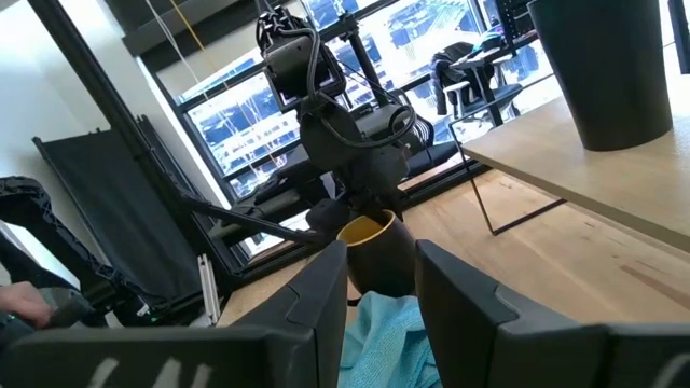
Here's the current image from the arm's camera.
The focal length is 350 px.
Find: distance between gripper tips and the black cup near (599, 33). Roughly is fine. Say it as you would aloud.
Ten inches.
